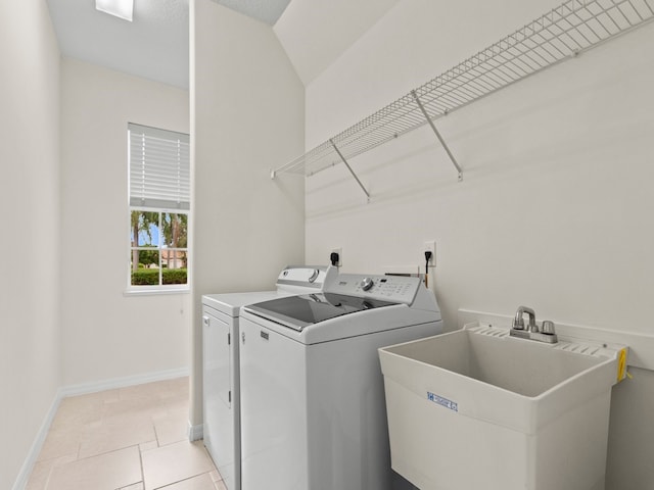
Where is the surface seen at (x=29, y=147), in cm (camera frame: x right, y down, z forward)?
(-177, -58, 200)

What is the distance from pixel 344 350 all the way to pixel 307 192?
1744 millimetres

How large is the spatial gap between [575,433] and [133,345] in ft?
11.4

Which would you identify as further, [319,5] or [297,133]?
[297,133]

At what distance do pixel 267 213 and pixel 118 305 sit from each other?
5.99ft

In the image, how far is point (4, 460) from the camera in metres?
1.53

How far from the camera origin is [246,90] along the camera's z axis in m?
2.52

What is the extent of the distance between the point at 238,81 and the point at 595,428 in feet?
8.88

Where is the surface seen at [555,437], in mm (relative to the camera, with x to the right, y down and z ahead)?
(527, 444, 776)

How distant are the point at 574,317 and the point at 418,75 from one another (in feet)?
4.37

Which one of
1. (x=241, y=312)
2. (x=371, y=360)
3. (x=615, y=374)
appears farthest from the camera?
(x=241, y=312)

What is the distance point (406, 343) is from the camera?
121 centimetres

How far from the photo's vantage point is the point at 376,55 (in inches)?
79.5

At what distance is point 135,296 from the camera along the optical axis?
3.26m

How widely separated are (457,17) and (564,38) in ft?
1.76

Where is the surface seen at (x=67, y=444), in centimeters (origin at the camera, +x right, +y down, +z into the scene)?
(-168, 129, 218)

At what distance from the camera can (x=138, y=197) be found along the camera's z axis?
133 inches

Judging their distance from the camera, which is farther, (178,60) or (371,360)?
(178,60)

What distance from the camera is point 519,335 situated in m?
1.20

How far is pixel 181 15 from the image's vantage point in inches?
99.0

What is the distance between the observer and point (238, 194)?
2.46 meters

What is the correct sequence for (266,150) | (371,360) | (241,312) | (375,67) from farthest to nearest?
(266,150) > (375,67) > (241,312) > (371,360)

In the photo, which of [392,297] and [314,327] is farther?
[392,297]
